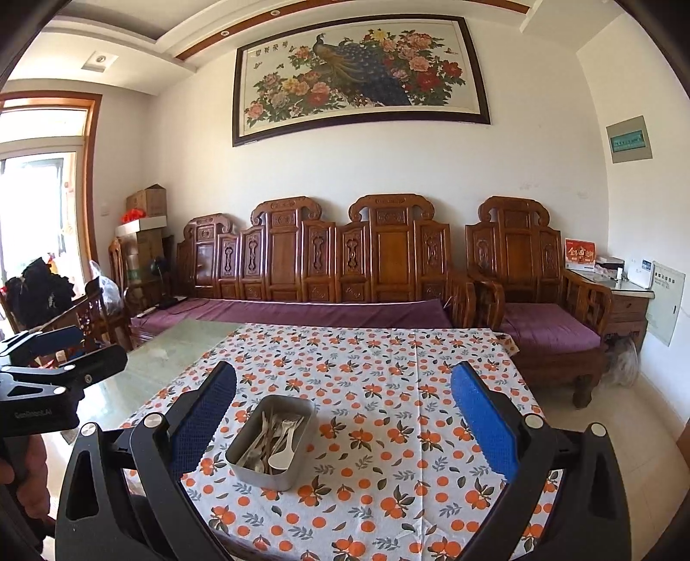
1. Is the surface at 312,136 more than 70 centimeters from where the picture was taken? (Y/N)
Y
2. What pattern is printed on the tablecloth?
Orange fruits and leaves
3. closer to camera: the point at 283,458 or the surface at 201,335?
point at 283,458
4. the depth at the surface at 315,373, in centimetres?
71.6
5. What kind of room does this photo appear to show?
It shows a living room with carved wooden seating.
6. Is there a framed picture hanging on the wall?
Yes, there is
